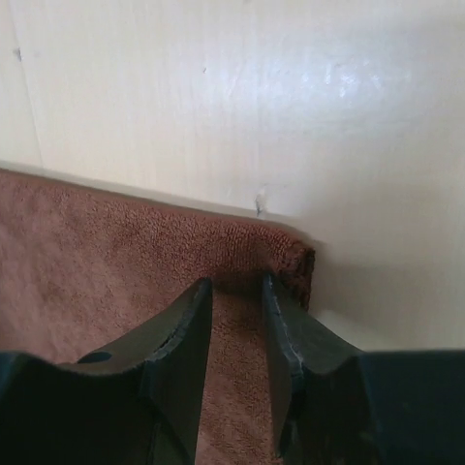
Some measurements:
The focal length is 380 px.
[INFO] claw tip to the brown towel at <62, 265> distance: 11.6 cm
